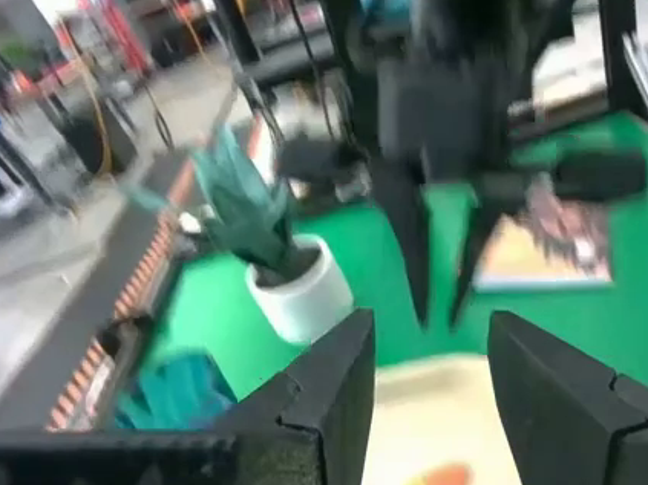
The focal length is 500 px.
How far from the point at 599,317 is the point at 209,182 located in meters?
0.427

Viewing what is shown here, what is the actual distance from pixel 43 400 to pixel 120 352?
2506 mm

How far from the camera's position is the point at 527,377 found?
0.259 ft

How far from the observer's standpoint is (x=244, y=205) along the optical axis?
54.5 cm

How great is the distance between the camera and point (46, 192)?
5.543 m

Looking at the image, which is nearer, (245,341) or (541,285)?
(541,285)

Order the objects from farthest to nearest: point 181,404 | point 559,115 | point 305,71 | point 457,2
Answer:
1. point 305,71
2. point 559,115
3. point 181,404
4. point 457,2

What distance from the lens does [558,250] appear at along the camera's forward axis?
55.4cm

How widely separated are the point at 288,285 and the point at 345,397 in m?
0.547

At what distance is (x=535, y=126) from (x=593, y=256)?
34.9 centimetres

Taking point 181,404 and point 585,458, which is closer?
point 585,458

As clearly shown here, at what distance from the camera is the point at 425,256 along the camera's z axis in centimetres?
26.2

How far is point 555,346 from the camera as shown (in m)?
0.081

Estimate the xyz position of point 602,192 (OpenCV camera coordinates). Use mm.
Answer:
(132, -24, 219)

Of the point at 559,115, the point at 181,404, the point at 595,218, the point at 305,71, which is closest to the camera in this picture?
the point at 181,404

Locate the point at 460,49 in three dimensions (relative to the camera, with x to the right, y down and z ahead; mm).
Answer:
(56, -80, 200)

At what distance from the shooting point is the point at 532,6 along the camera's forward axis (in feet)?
0.560

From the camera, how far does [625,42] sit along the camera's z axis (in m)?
0.691

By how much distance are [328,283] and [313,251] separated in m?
0.052

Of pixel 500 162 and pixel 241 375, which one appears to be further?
pixel 241 375

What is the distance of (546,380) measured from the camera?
0.072 meters

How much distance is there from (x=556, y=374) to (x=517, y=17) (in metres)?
0.147

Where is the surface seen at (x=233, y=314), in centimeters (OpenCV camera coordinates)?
(-12.8, 10.4, 74.0)
